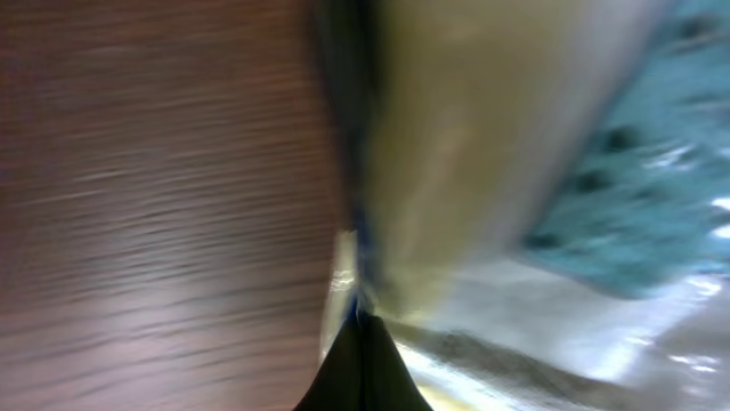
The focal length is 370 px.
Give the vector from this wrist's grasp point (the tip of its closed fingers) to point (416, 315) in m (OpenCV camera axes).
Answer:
(0.014, -0.005, 0.002)

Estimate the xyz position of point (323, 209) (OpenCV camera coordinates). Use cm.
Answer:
(-1.0, 0.1, 8.5)

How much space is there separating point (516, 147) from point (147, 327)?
0.103m

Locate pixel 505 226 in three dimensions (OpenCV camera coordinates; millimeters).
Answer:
(33, 5, 88)

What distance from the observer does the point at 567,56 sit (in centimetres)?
7.1

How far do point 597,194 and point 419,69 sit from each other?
0.050 meters

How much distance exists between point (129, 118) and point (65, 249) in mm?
39

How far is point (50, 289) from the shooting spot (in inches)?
3.63

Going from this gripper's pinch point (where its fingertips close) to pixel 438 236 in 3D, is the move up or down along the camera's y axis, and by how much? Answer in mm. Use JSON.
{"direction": "up", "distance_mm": 26}

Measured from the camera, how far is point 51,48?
7.0 cm

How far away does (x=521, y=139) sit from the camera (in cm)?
7.9

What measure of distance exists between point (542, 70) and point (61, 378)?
0.147m

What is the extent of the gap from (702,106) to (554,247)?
4.0cm

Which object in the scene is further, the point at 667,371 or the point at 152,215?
the point at 667,371

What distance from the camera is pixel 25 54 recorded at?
70 mm

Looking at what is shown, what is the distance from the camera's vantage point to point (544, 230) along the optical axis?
0.288 ft

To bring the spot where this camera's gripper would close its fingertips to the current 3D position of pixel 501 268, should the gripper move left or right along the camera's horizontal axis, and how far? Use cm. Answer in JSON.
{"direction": "right", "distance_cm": 3.5}

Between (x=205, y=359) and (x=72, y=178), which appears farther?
(x=205, y=359)

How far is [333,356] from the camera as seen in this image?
0.071m

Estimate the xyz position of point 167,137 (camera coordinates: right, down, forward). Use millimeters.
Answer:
(-42, -14, 77)

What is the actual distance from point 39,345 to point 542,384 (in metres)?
0.142

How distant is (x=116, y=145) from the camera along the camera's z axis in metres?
0.078

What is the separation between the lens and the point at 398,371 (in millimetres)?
66

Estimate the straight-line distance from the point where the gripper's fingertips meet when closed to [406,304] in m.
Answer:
0.014

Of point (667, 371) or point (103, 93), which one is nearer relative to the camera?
point (103, 93)
